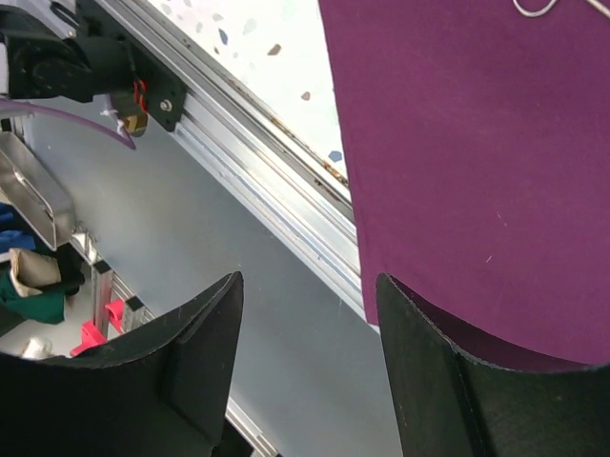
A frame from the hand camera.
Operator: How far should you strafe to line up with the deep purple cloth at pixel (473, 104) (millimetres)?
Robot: Maybe 116 millimetres to the right.
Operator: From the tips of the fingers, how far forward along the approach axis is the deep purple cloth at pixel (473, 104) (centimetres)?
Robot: Still 16.0 centimetres.
